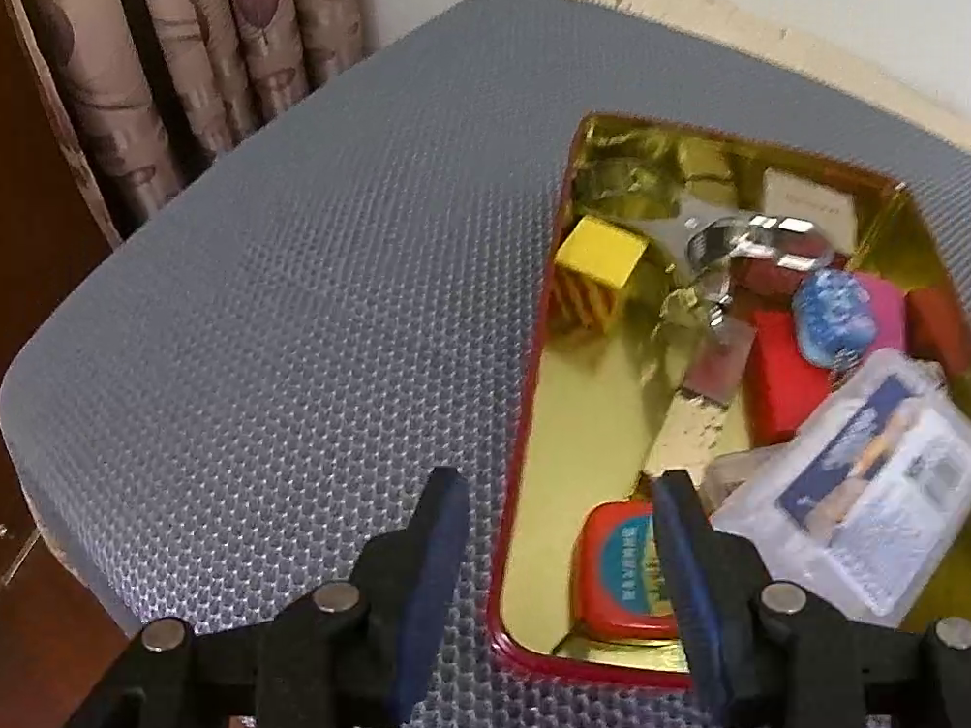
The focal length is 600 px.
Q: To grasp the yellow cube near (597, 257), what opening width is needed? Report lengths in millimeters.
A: About 31mm, judging by the image.
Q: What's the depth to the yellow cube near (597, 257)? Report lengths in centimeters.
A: The depth is 23.5cm.
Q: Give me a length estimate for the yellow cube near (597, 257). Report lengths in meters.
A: Approximately 0.045m.
